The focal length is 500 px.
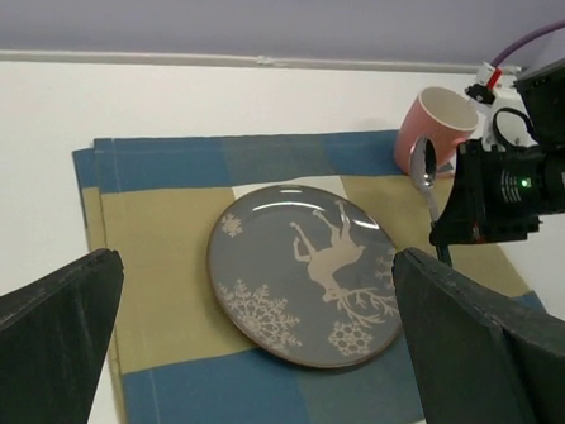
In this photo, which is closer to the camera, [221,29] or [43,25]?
[43,25]

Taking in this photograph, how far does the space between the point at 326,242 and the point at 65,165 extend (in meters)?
0.295

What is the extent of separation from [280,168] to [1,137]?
31.3 cm

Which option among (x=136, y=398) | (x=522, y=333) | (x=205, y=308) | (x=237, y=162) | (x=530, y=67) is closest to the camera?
(x=522, y=333)

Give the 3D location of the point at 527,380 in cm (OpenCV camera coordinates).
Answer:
(3.6, 2.5, 7.4)

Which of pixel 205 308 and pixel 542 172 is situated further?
pixel 205 308

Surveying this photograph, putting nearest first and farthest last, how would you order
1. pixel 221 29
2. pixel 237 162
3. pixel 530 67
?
pixel 237 162
pixel 221 29
pixel 530 67

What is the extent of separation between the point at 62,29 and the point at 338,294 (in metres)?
0.487

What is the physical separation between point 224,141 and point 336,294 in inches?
9.35

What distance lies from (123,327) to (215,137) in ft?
0.882

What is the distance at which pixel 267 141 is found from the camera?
63.3cm

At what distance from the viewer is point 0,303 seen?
99mm

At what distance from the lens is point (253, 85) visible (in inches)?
27.59

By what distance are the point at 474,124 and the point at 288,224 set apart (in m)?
0.264

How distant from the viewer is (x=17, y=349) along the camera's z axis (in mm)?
91

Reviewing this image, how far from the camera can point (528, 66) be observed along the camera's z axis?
96.3 cm

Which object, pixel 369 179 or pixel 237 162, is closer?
pixel 237 162

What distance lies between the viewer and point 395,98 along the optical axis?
772 mm

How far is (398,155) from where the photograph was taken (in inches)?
25.93

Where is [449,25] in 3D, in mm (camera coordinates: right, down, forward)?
(279, -312, 822)

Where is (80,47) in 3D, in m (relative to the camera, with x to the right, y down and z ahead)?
(-0.274, -0.223, 0.661)

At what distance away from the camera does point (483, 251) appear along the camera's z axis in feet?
1.997

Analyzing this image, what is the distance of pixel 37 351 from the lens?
99 millimetres
